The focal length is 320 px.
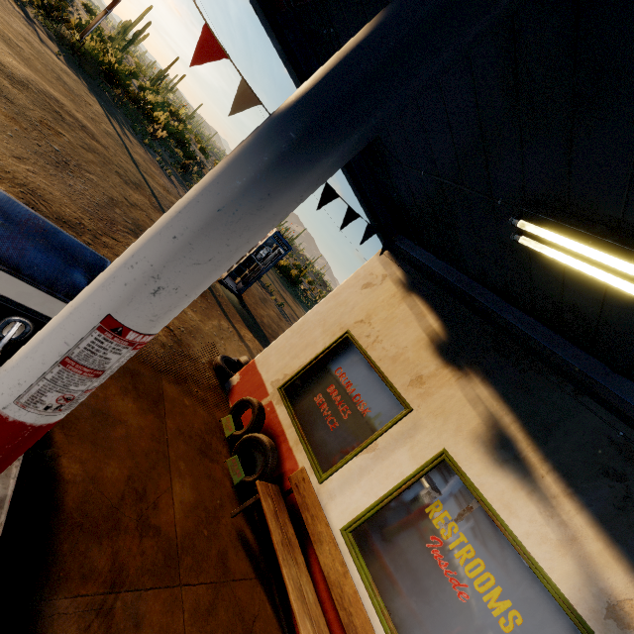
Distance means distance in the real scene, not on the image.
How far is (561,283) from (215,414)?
4927mm

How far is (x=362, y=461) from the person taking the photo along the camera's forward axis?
407 cm

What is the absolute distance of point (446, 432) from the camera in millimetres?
3738

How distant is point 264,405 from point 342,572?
2597mm

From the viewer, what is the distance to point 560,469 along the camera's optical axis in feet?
10.0

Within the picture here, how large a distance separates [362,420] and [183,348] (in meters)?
3.52

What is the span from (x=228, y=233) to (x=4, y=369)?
0.92 metres

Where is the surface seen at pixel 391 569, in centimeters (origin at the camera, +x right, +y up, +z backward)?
(80, -269, -338)

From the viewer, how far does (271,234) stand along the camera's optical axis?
1087 cm

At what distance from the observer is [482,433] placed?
11.6 ft

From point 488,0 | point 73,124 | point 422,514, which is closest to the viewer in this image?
point 488,0

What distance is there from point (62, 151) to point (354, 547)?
10144 millimetres

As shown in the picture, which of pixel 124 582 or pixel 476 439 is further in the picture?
pixel 476 439

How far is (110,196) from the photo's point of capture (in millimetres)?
8070

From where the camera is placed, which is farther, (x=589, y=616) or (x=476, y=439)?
(x=476, y=439)

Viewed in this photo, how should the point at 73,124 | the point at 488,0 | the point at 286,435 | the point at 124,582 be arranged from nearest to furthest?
the point at 488,0 < the point at 124,582 < the point at 286,435 < the point at 73,124

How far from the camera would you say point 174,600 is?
2.70m

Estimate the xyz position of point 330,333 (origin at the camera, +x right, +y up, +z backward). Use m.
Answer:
(0.23, -0.28, -5.46)

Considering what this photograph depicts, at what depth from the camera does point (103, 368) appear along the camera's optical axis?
3.72ft

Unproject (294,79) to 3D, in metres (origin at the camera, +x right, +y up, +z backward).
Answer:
(-0.26, 2.77, -3.71)

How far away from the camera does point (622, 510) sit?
2721 mm

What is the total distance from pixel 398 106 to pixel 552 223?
5.91ft

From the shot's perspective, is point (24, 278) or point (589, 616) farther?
point (589, 616)
